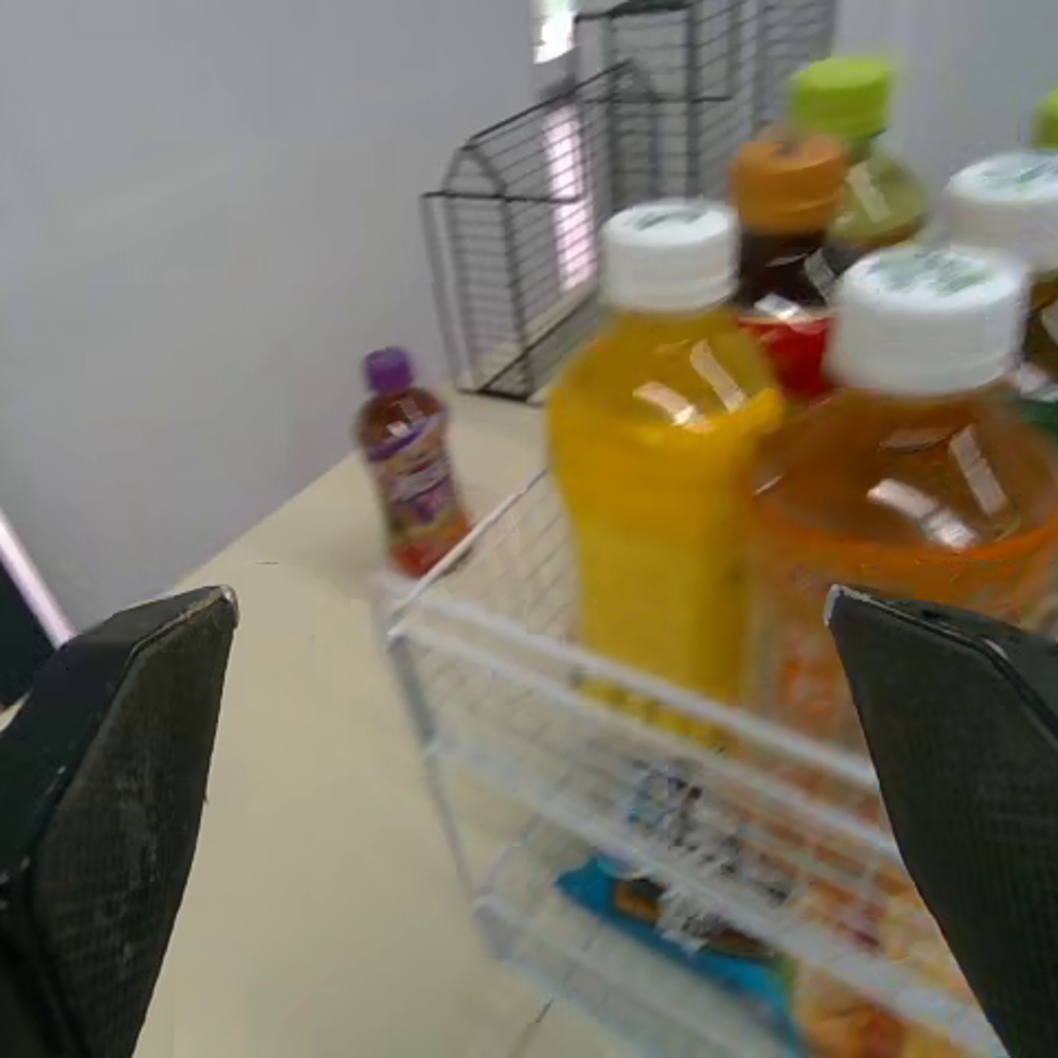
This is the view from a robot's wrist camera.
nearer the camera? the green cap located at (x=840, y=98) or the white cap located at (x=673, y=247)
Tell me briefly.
The white cap is nearer.
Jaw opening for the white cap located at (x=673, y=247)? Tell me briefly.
About 0.029 meters across.
